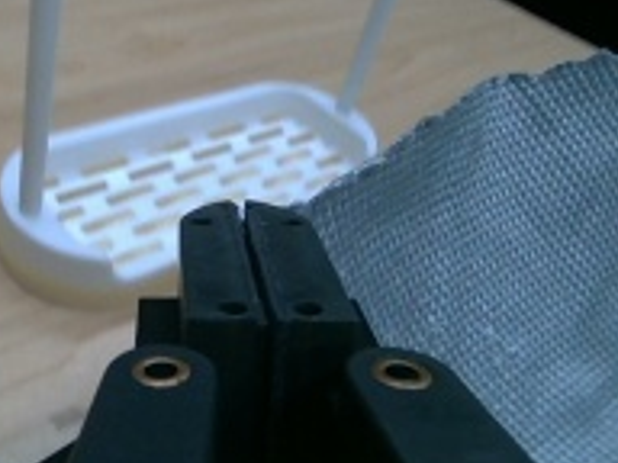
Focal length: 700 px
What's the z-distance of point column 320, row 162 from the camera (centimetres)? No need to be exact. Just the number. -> 31
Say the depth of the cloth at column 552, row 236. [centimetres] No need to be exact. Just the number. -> 21
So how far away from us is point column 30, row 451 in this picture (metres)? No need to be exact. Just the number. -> 0.18
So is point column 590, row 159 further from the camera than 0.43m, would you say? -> no
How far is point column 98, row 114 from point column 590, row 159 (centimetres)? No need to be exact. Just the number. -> 20
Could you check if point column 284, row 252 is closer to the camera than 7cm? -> no
